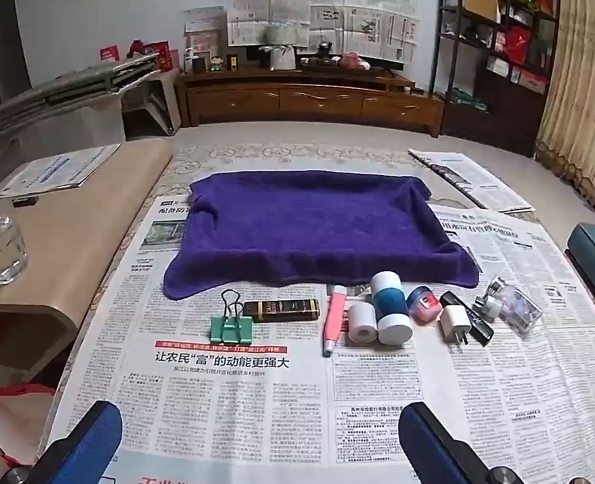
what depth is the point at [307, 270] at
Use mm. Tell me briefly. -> Somewhere near 378 mm.
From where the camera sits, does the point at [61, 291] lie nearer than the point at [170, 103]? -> yes
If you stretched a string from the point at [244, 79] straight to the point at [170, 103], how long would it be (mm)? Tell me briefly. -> Somewhere around 509 mm.
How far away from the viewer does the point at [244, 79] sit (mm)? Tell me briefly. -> I'd estimate 2054 mm.
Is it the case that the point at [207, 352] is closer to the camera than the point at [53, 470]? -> no
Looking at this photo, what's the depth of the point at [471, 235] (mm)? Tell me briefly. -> About 499 mm from the camera.
